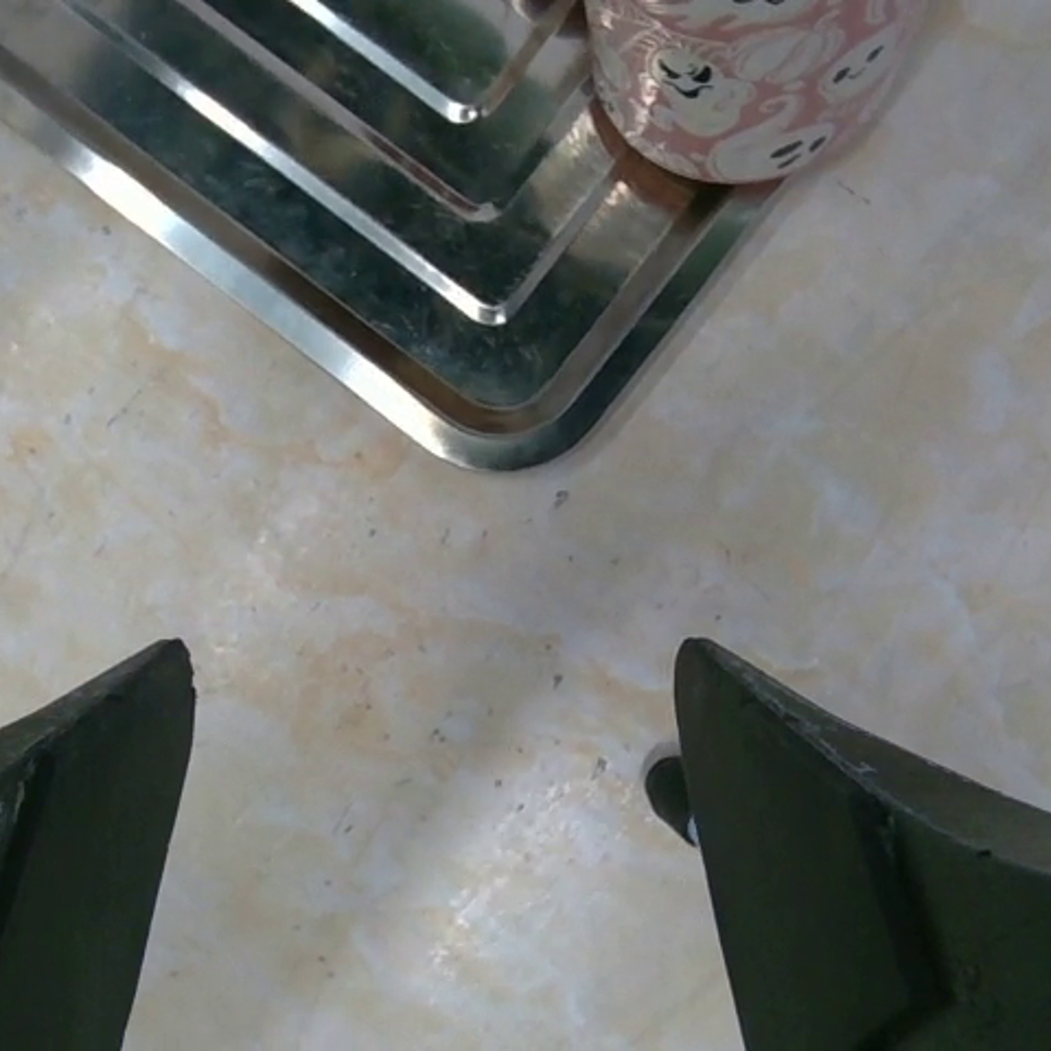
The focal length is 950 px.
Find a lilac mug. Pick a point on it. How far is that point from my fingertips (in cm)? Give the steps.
Where the fingertips would meet: pixel (433, 662), depth: about 14.9 cm
Lilac mug: pixel (738, 82), depth: about 21.9 cm
Forward = object depth - fingertip depth = 21.9 - 14.9 = 7.0 cm
Right of the fingertips: about 6.9 cm
Down from the fingertips: about -12.5 cm
Total distance = sqrt(forward^2 + right^2 + down^2) = sqrt(7.0^2 + 6.9^2 + (-12.5)^2) = 15.9 cm
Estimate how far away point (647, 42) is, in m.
0.217
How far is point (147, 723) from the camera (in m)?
0.125
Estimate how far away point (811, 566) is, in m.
0.292
